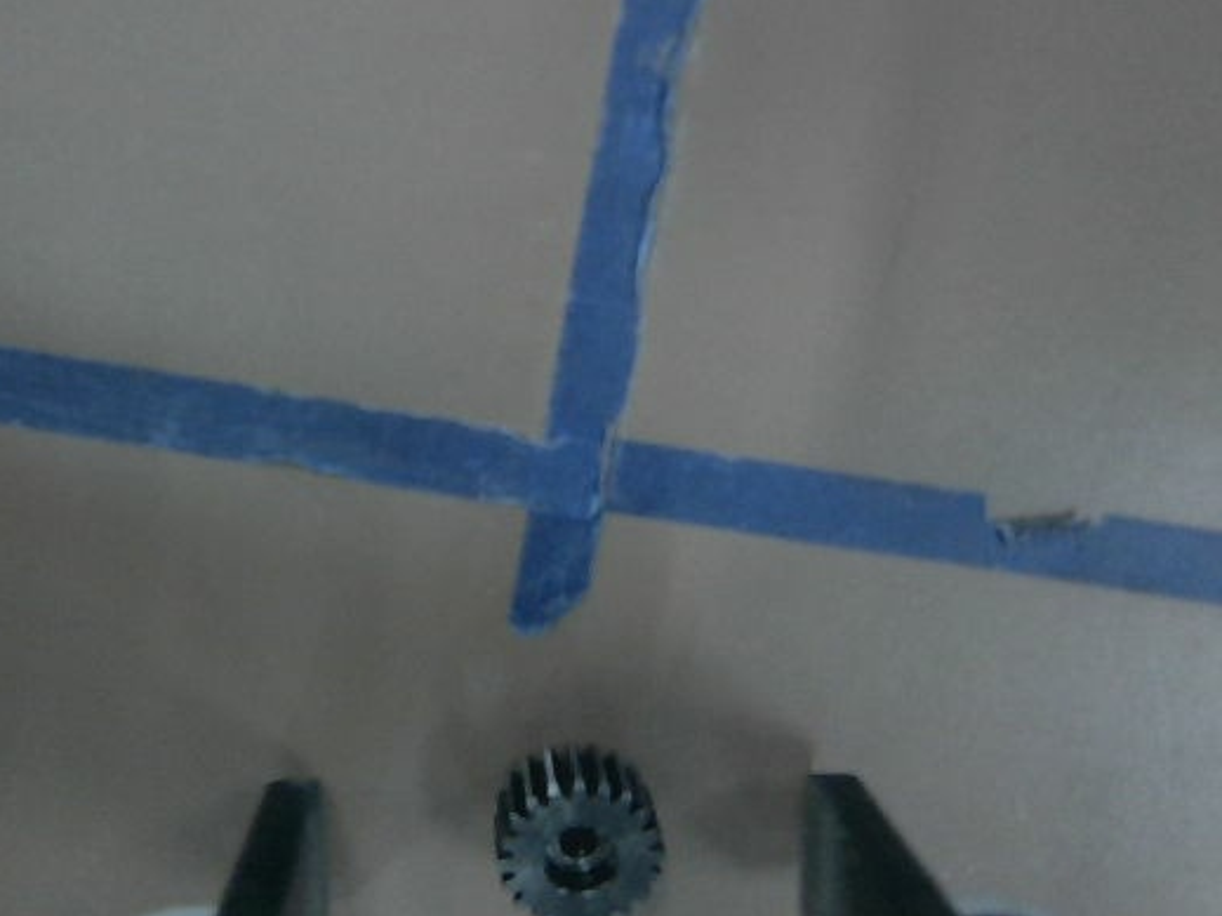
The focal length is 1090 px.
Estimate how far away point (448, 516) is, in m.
0.143
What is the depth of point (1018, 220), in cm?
13.9
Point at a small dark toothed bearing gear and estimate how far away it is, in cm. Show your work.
Location: (575, 818)
Edge pixels: (496, 854), (655, 819)
Size in pixels = sqrt((655 - 496)^2 + (854 - 819)^2) = 163 px
Actual size ≈ 2.1 cm
Depth = focal length * actual size / size in pixels = 1090 * 2.1 / 163 = 14.0 cm
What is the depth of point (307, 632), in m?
0.146
